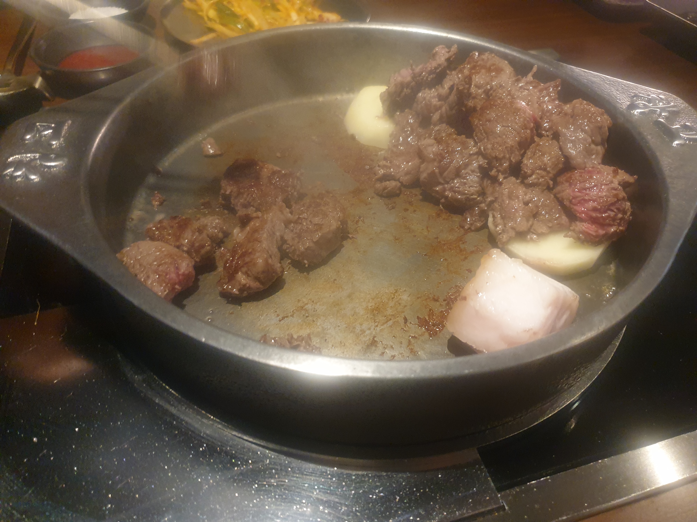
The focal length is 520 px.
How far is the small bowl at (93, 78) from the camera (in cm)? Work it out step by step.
Edge pixels: (50, 88), (140, 51)
Real span ≈ 8.1 cm
Span in the image = sqrt((140 - 50)^2 + (88 - 51)^2) = 97 px
Depth = focal length * real span / span in the image = 520 * 8.1 / 97 = 43.4 cm
